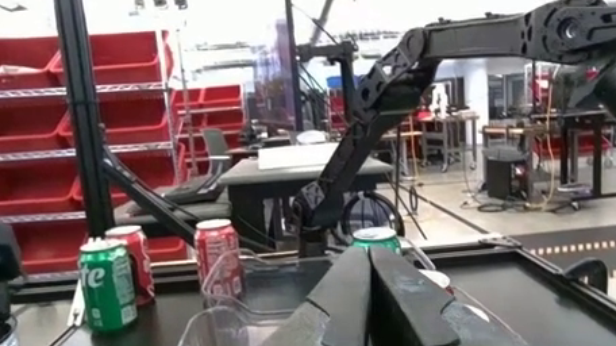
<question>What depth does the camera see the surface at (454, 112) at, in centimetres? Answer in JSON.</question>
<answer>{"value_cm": 518.8}</answer>
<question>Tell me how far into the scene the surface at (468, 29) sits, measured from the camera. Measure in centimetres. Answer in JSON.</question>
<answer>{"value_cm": 46.7}</answer>
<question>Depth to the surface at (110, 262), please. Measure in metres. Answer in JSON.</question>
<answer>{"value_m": 0.622}</answer>
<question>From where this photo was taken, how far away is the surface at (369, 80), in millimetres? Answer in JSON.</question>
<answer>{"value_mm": 580}</answer>
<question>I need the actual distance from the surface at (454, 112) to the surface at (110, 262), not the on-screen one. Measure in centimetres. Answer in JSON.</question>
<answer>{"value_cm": 507.1}</answer>
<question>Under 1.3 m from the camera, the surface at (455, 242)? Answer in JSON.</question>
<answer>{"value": true}</answer>
